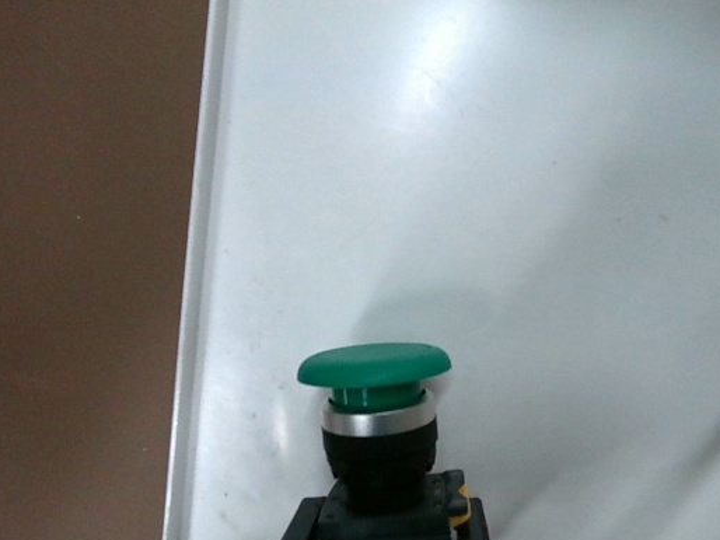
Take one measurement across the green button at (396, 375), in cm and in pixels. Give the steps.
Actual size ≈ 3.8 cm
Edges: (308, 385), (447, 370)
Size in pixels = sqrt((447 - 308)^2 + (385 - 370)^2) = 140 px
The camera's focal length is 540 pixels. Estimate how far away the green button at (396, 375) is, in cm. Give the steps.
Distance = focal length * actual size / size in pixels = 540 * 3.8 / 140 = 14.7 cm
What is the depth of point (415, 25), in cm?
20.2
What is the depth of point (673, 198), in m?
0.21
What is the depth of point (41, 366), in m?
0.26
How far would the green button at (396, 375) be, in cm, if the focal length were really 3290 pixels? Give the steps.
Distance = focal length * actual size / size in pixels = 3290 * 3.8 / 140 = 89.3 cm
